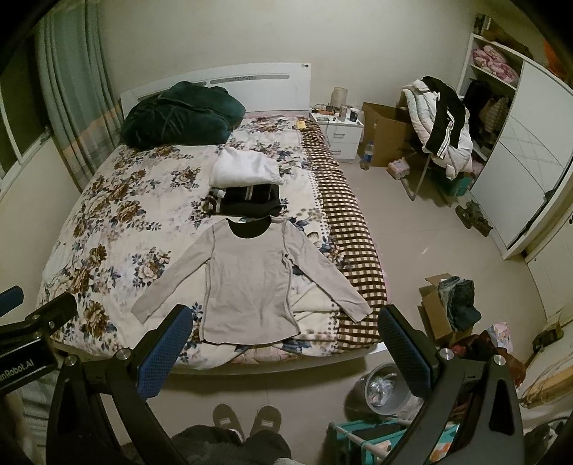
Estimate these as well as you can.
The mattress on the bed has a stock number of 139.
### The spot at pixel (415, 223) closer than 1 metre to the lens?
No

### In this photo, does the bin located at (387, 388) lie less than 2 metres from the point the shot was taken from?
Yes

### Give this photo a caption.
A long-sleeved shirt lies spread out on a bed in a cluttered bedroom.

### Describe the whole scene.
A bedroom is seen from above, with clothes laid out and piled on a floral-covered bed. To the right are a small white cabinet, cardboard boxes, a chair draped with jackets and an open wardrobe. Black gripper parts and a person's feet in slippers show at the bottom.

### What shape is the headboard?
It is a wide, low rectangle with a gently curved top.

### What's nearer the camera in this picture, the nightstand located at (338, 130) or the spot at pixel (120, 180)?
spot at pixel (120, 180)

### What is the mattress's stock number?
Stock number 139

